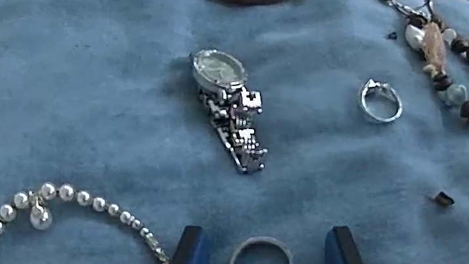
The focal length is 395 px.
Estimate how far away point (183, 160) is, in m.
0.136
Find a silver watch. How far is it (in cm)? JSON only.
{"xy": [232, 106], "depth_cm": 15.0}
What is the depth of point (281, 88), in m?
0.159
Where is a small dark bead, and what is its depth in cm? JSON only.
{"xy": [442, 197], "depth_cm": 13.9}
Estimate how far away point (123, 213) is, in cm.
12.0
